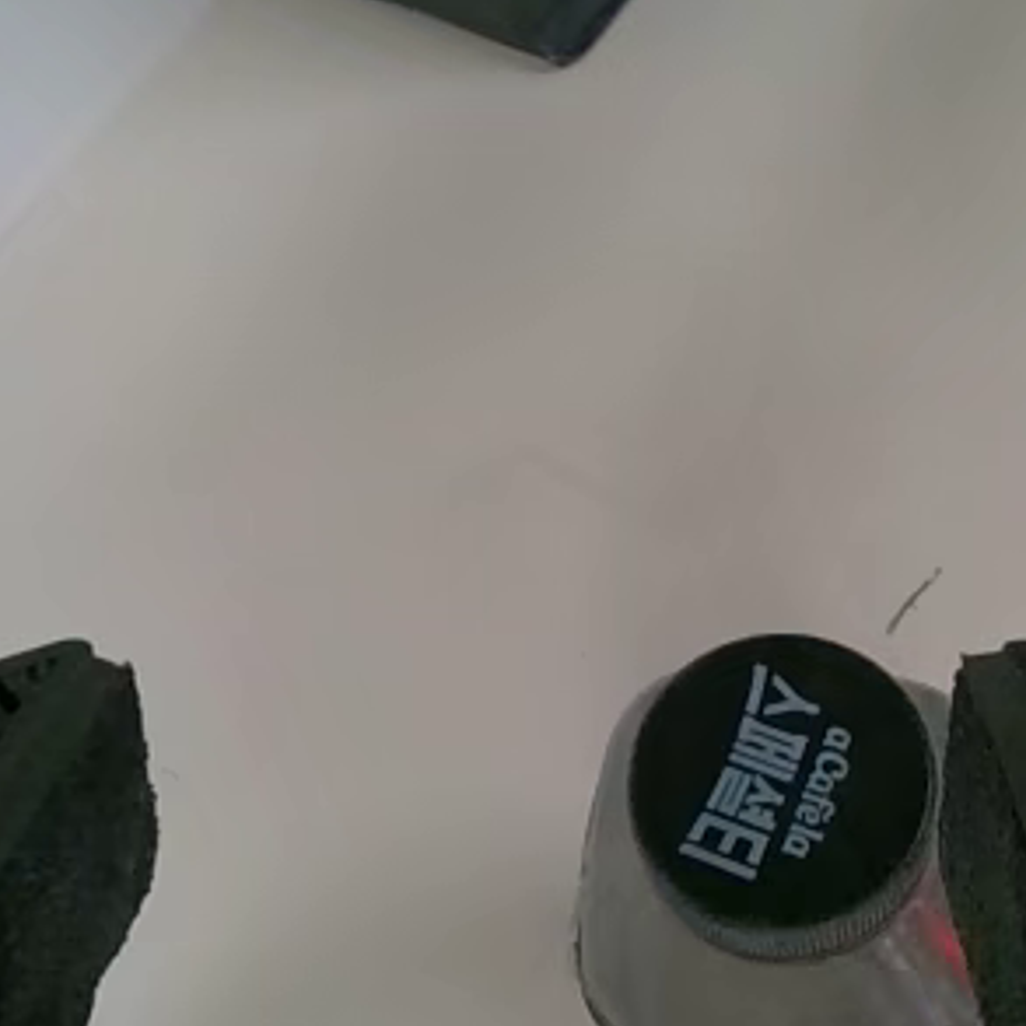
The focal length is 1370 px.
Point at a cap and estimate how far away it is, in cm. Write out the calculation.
Location: (782, 761)
Edge pixels: (782, 635), (782, 957)
Span in the image = 957 − 635 = 322 px
True span ≈ 4.1 cm
Distance from the camera = focal length × true span ÷ span in the image = 1370 × 4.1 ÷ 322 = 17.4 cm
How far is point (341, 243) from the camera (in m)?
0.431
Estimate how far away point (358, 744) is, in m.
0.360
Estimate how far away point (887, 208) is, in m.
0.409
